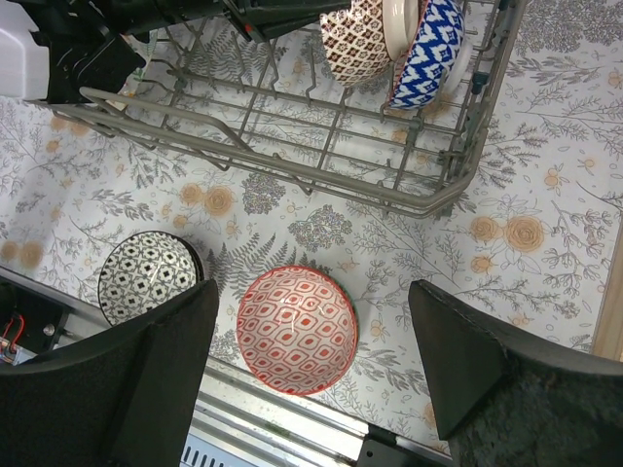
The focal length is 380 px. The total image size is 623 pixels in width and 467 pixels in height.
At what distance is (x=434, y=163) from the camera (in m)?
0.433

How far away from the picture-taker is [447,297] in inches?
4.70

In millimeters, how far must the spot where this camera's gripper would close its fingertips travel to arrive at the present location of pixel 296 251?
304

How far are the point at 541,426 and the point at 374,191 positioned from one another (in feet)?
0.756

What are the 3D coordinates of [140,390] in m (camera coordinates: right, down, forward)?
(-0.039, 0.034, 0.084)

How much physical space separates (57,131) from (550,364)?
0.677m

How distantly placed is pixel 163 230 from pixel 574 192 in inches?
19.09

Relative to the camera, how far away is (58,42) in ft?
0.955

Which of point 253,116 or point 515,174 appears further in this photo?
point 253,116

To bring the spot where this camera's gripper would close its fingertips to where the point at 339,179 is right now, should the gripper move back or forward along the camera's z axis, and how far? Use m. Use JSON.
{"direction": "forward", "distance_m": 0.139}

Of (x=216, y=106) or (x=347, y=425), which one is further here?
(x=216, y=106)

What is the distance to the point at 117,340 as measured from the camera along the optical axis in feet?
0.284

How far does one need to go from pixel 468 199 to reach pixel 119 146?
468 mm

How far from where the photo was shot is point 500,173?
1.376 feet

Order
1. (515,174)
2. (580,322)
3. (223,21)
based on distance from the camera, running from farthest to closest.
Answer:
(223,21) → (515,174) → (580,322)

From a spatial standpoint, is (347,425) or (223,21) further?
(223,21)

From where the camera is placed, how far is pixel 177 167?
1.663ft

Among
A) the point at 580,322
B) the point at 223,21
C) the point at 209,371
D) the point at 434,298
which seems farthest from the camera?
the point at 223,21

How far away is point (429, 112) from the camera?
44.4 centimetres

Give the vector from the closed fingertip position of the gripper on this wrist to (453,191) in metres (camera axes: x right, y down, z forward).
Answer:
(0.100, -0.052, 0.125)

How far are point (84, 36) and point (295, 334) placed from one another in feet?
1.064

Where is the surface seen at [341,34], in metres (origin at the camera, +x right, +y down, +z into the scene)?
(0.021, -0.166, 0.308)

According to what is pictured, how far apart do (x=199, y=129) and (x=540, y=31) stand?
43.4 cm

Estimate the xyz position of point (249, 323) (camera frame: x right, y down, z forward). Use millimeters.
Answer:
(-64, 84, 376)

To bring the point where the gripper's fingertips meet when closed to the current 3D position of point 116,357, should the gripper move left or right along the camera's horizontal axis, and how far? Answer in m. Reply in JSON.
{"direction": "left", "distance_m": 0.039}

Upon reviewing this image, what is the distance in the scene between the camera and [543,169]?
411 millimetres

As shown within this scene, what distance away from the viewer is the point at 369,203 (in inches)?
15.58
